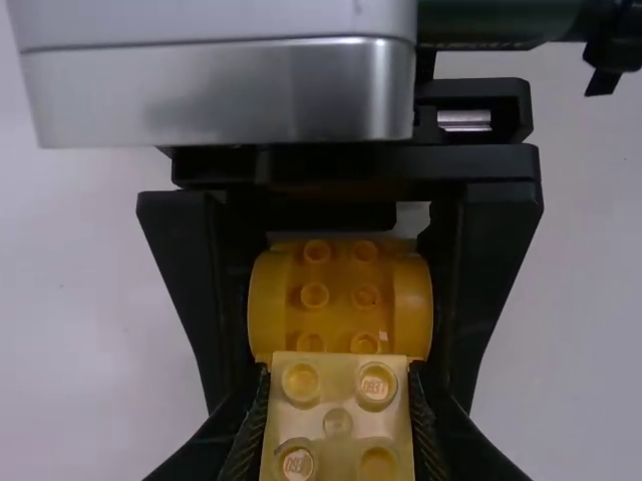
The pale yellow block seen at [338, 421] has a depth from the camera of 8.3 cm.
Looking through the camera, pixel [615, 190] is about 17.5 cm away.
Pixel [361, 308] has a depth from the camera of 10.4 cm.
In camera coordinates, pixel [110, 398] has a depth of 13.3 cm.
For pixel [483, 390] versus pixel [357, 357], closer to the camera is pixel [357, 357].
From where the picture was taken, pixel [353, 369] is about 8.8 cm away.
